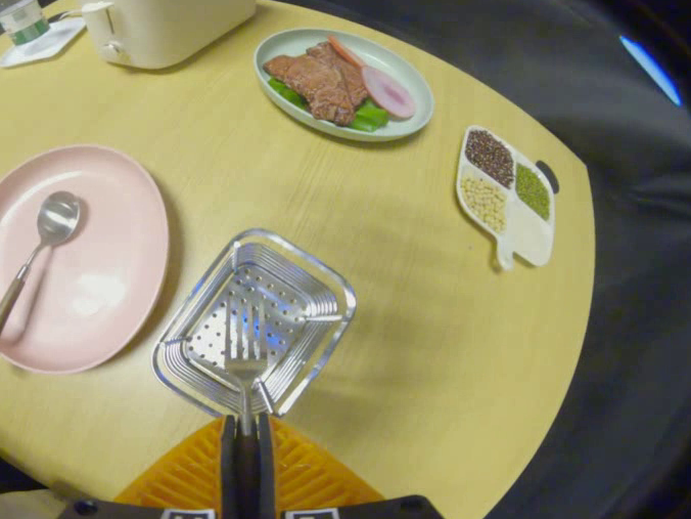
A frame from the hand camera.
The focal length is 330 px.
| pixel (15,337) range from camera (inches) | 6.7 |
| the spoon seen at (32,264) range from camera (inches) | 7.6 |
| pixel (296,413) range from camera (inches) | 9.9 |
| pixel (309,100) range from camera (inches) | 11.2 |
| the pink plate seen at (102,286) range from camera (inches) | 8.5 |
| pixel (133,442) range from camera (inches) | 7.7 |
